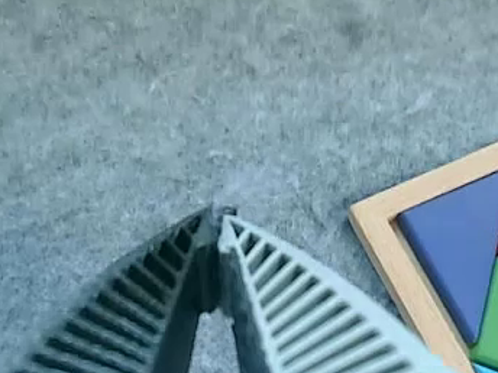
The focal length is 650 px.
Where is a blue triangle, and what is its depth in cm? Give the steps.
Pixel: (452, 232)
Edges: (407, 239), (495, 257)
Size in the image = √((495 - 407)² + (257 - 239)²) = 90 px
Real size ≈ 3.0 cm
Distance from the camera = focal length × real size / size in the image = 650 × 3.0 / 90 = 21.7 cm
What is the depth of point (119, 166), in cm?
24.2
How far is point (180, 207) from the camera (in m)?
0.235
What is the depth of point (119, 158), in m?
0.244
